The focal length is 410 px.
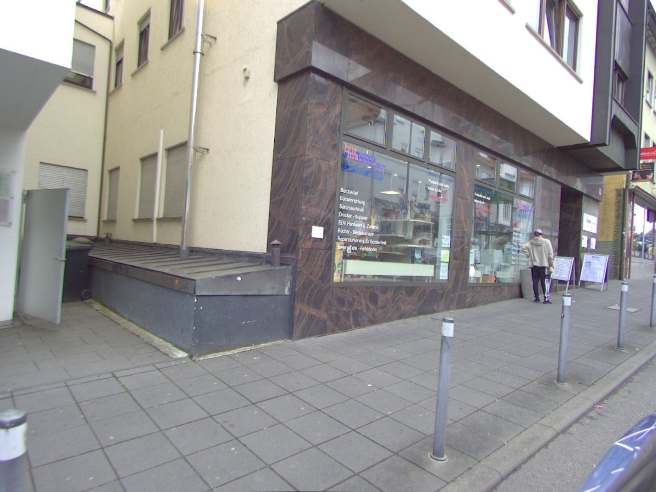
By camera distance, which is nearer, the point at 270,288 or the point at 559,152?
the point at 270,288

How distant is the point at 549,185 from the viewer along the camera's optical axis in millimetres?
11305

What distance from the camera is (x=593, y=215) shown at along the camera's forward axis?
46.0 ft

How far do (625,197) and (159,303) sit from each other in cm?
1829

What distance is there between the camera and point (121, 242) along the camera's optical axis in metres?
11.1

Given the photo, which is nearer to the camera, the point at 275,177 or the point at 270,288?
the point at 270,288

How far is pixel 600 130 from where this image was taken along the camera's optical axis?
10.9 m

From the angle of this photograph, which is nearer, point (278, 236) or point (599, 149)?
point (278, 236)

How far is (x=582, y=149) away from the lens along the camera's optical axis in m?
12.1

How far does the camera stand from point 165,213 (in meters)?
9.04

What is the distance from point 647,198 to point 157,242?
21149 mm

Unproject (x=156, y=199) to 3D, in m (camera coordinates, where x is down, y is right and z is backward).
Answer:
(-1.02, -3.95, -9.11)

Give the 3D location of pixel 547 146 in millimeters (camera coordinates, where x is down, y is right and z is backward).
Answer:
(-2494, 5647, -10928)

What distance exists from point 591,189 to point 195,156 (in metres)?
12.3

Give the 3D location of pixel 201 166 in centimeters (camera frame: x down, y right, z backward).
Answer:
(-146, -243, -763)

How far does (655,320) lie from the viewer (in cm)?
802

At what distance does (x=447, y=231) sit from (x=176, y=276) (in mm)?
5454

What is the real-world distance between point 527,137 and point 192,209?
7928 mm

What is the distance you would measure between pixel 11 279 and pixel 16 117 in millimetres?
2257

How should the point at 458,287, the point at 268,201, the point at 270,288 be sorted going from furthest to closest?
the point at 458,287 > the point at 268,201 > the point at 270,288

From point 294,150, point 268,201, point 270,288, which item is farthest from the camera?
point 268,201

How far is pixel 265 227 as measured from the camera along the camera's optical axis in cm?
603

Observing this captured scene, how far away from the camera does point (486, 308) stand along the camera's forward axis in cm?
848
